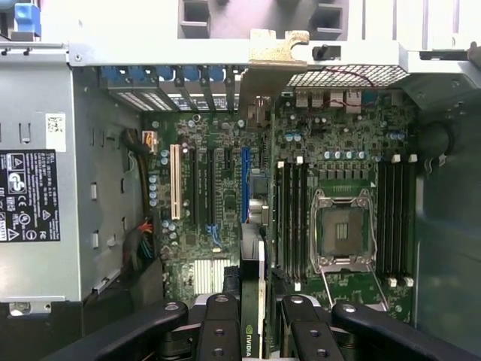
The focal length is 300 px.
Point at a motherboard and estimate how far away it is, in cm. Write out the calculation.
Position in the image: (341, 203)
Edge pixels: (150, 202), (413, 206)
Span in pixels = √((413 − 150)² + (206 − 202)²) = 263 px
Real span ≈ 31.7 cm
Distance from the camera = focal length × real span ÷ span in pixels = 300 × 31.7 ÷ 263 = 36.2 cm
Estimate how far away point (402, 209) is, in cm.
35.6
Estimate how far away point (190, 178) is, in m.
0.349
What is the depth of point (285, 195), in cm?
35.1
